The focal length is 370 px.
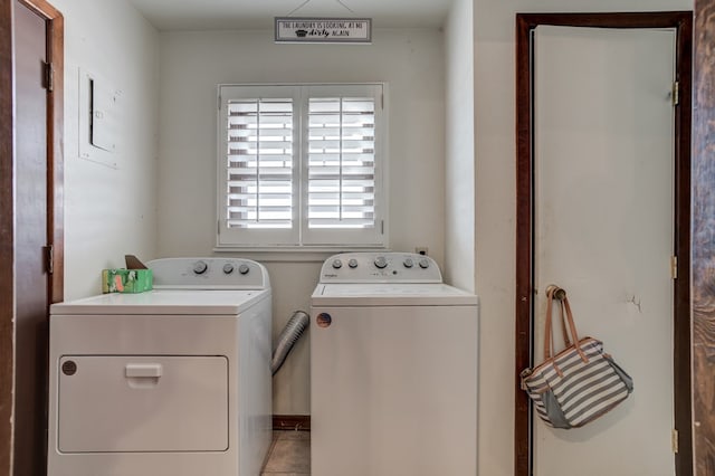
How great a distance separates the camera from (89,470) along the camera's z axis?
137cm

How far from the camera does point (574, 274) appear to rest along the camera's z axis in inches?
62.5

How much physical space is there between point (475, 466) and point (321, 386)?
72 cm

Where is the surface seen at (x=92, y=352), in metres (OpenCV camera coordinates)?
(-0.97, 0.42, 1.37)

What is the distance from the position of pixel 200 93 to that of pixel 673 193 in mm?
2534

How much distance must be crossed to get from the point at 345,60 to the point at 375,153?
2.01 ft

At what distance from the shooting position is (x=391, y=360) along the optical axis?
1511 mm

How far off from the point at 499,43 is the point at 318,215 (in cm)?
127

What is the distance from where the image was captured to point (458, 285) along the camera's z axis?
1927 millimetres

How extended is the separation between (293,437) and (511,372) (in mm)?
1306

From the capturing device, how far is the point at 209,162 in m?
2.31

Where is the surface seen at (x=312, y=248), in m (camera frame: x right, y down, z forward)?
(-0.27, 0.06, 2.26)

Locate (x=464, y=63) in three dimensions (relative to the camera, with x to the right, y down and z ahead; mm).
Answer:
(513, -841, 1792)

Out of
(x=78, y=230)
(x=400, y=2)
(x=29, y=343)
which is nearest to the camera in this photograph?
(x=29, y=343)

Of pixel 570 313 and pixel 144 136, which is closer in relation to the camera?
pixel 570 313

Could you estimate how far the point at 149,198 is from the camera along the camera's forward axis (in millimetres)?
2230

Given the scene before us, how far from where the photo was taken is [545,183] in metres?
1.60

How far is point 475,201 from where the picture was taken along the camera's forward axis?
1.64 m

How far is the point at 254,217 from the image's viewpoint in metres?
2.25

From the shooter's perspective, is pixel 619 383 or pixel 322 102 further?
pixel 322 102

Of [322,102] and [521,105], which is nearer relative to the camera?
[521,105]

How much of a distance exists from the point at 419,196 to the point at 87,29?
1.85m

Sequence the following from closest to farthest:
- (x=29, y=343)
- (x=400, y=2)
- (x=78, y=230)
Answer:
(x=29, y=343), (x=78, y=230), (x=400, y=2)
